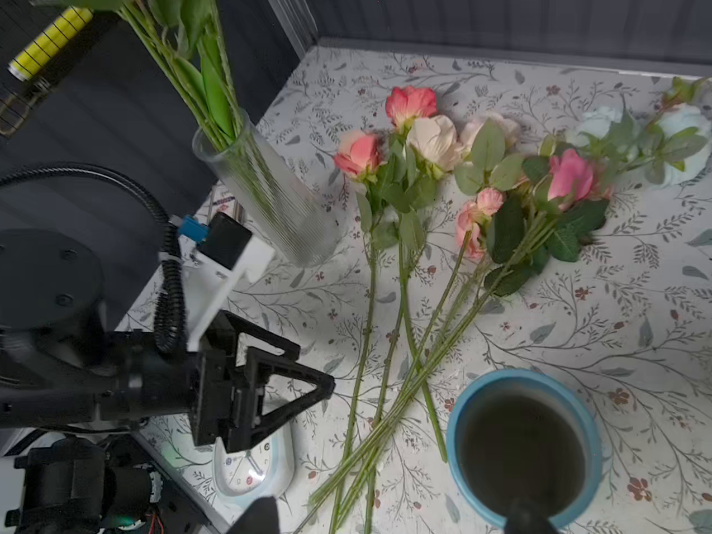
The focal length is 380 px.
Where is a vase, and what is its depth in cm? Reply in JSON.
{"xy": [285, 209], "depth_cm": 46.1}
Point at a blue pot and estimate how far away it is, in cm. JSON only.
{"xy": [512, 378], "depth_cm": 19.2}
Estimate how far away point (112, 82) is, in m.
0.567
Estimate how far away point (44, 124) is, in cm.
52.4
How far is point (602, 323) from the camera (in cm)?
39.0
